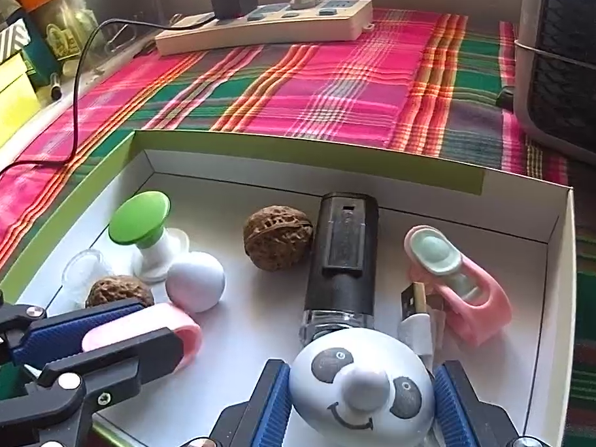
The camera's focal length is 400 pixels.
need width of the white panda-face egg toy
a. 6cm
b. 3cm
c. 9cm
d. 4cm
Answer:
d
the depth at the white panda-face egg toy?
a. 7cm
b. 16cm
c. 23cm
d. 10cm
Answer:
d
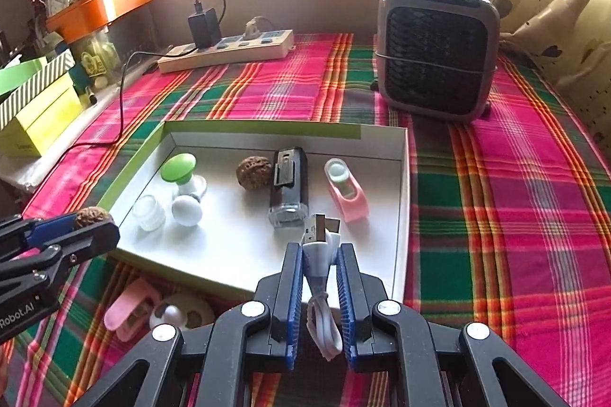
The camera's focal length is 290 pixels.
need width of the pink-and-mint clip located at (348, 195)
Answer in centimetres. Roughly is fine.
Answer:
2cm.
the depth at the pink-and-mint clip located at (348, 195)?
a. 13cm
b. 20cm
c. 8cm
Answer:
b
